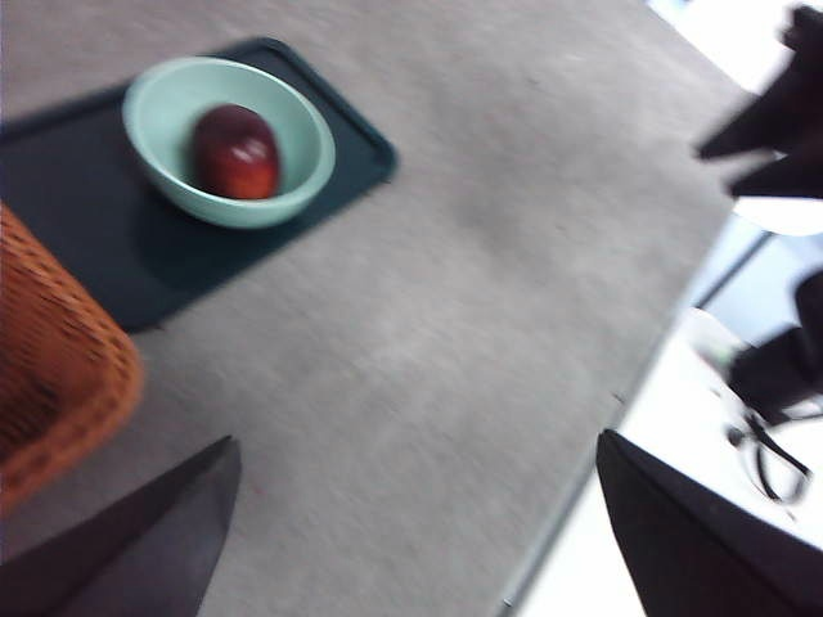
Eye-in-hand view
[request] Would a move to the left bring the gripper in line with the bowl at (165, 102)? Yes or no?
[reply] Yes
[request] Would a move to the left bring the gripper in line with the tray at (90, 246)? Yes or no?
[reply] Yes
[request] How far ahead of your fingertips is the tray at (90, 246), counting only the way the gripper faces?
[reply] Looking down the gripper's axis, the fingertips are behind the tray at (90, 246) by 0.241 meters.
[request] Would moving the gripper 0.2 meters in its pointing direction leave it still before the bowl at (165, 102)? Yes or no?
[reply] Yes
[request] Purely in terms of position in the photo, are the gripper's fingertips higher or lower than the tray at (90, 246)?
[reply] In the photo, the gripper's fingertips appear lower than the tray at (90, 246).
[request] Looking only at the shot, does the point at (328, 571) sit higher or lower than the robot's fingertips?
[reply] In the shot, the point at (328, 571) appears lower than the robot's fingertips.
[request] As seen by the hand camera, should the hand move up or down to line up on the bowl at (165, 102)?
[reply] Judging by the wrist camera, the tool tip reaches alignment with the bowl at (165, 102) by moving up.
